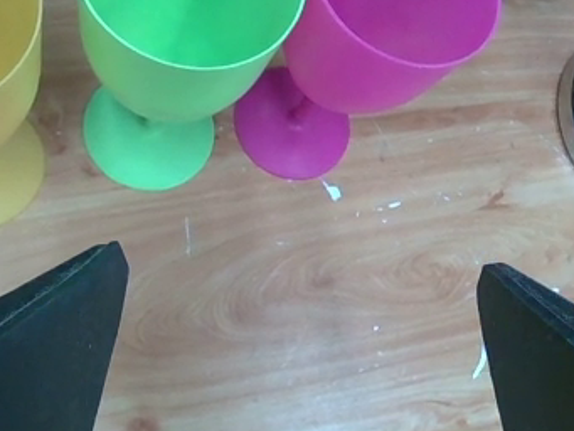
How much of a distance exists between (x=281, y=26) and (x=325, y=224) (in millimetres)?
176

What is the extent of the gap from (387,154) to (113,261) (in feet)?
0.996

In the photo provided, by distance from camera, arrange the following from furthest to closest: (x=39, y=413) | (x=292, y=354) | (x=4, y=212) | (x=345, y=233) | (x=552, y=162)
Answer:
1. (x=552, y=162)
2. (x=345, y=233)
3. (x=292, y=354)
4. (x=4, y=212)
5. (x=39, y=413)

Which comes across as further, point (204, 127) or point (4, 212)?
point (204, 127)

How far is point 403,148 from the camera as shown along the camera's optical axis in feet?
1.410

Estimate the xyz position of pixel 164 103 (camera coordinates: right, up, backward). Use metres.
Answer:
(-0.047, 0.043, -0.252)

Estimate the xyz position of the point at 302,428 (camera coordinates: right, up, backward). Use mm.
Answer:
(9, -118, -369)

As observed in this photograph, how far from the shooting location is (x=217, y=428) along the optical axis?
35.6cm

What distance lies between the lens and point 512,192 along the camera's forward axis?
44.6 centimetres

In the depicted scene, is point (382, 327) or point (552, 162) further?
point (552, 162)

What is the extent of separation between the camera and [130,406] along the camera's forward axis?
347 mm

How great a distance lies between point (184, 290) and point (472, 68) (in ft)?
0.843

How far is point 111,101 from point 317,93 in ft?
0.453

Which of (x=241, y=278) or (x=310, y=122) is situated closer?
(x=241, y=278)

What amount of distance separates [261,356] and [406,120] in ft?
0.596

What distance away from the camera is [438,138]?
1.441 feet

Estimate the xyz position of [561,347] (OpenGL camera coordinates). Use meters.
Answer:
(0.043, -0.021, -0.102)

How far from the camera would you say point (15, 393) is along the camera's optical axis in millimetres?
98

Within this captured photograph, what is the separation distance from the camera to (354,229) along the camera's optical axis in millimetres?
406

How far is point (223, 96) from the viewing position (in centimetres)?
25.5

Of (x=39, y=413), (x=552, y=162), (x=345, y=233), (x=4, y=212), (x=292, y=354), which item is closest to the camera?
(x=39, y=413)

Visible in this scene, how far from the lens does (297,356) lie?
37.7 centimetres

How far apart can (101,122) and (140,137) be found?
0.023 meters
